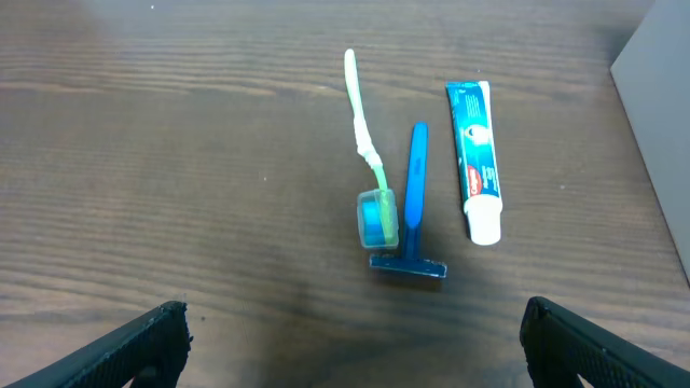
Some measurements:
<question>If every pixel's x is replaced by image width minus x, does the toothbrush seen at x=364, y=147 then sit to the left or right of the toothpaste tube seen at x=468, y=93? Format: JSON</question>
<answer>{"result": "right"}</answer>
<question>In image coordinates where x increases rightward, what sign, negative or positive, does the horizontal displacement from the toothbrush seen at x=364, y=147 to the toothpaste tube seen at x=468, y=93 have? Format: JSON</question>
<answer>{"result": "positive"}</answer>
<question>If the robot must leave behind whichever item appears nearer the top of the photo, which of the toothpaste tube seen at x=468, y=93 or the blue razor seen at x=411, y=264 does it take? Format: JSON</question>
<answer>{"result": "the blue razor"}</answer>
